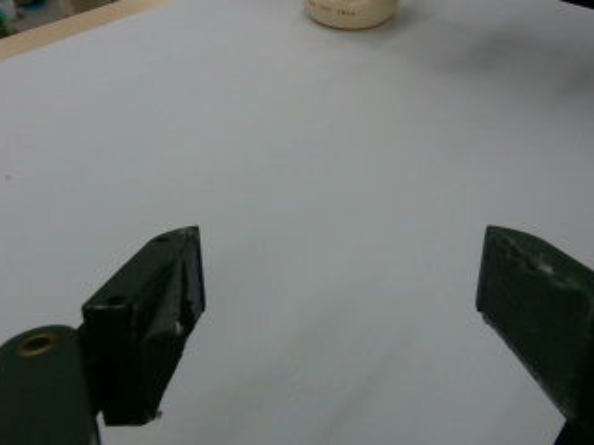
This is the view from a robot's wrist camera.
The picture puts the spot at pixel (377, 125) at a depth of 31 centimeters.
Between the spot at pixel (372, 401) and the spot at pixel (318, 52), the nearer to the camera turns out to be the spot at pixel (372, 401).
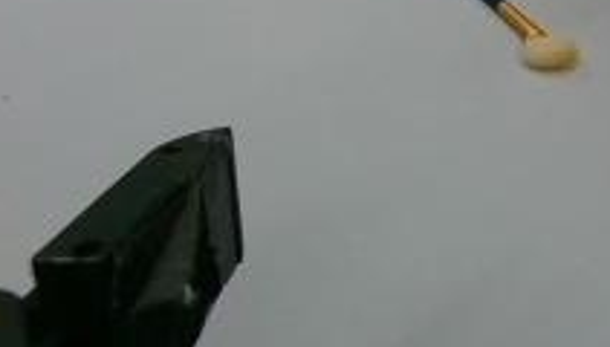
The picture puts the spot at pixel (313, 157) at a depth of 27 centimeters.
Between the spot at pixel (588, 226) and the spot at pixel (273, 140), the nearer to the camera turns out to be the spot at pixel (588, 226).
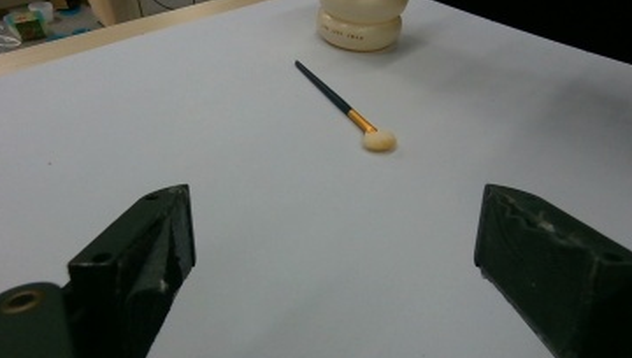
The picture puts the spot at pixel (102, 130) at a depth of 31 centimeters.
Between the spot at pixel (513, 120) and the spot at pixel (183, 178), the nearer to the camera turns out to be the spot at pixel (183, 178).
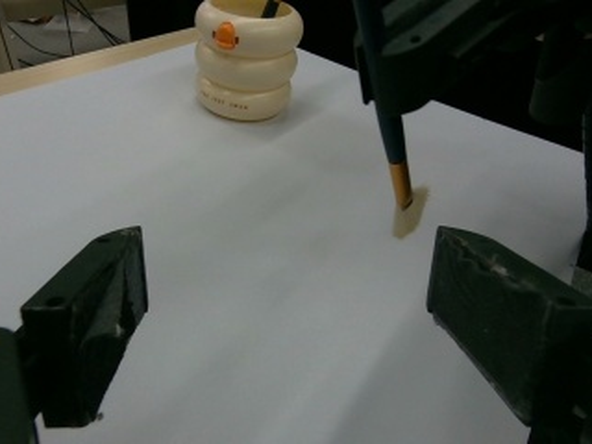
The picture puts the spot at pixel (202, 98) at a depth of 40 centimeters.
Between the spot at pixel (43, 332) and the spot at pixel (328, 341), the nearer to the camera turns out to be the spot at pixel (43, 332).
